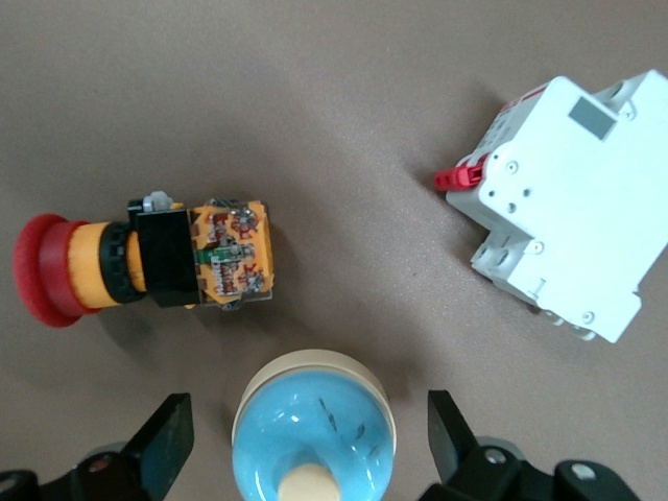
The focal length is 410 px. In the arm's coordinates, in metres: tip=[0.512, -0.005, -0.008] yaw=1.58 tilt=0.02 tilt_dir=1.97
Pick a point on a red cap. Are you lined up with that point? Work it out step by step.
Red cap: pixel (44, 270)
Spot straight below the gripper: (309, 399)
Gap right in the picture ≈ -0.079 m
Gap up in the picture ≈ 0.059 m
Picture right, in the arm's axes = (cos(yaw), sin(yaw)) = (cos(1.58), sin(1.58)) = (-0.009, 1.000)
Picture up, in the arm's axes = (-sin(yaw), cos(yaw)) = (-1.000, -0.009)
Move = gap right * picture right + gap up * picture up = -0.079 * (-0.009, 1.000) + 0.059 * (-1.000, -0.009) = (-0.058, -0.080) m
Target = tip + move = (0.512, -0.005) + (-0.058, -0.080) = (0.454, -0.085) m
Distance to move = sqrt((-0.058)^2 + (-0.080)^2) = 0.099 m
Lined up (within 0.02 m)? 0.099 >= 0.02, so no
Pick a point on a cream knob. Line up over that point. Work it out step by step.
Cream knob: pixel (310, 484)
Spot straight below the gripper: (309, 399)
Gap right in the picture ≈ 0.001 m
Gap up in the picture ≈ -0.010 m
Picture right, in the arm's axes = (cos(yaw), sin(yaw)) = (cos(1.58), sin(1.58)) = (-0.009, 1.000)
Picture up, in the arm's axes = (-sin(yaw), cos(yaw)) = (-1.000, -0.009)
Move = gap right * picture right + gap up * picture up = 0.001 * (-0.009, 1.000) + (-0.010) * (-1.000, -0.009) = (0.010, 0.001) m
Target = tip + move = (0.512, -0.005) + (0.010, 0.001) = (0.522, -0.004) m
Distance to move = sqrt(0.010^2 + 0.001^2) = 0.010 m
Lined up before moving (within 0.02 m)? 0.010 < 0.02, so yes
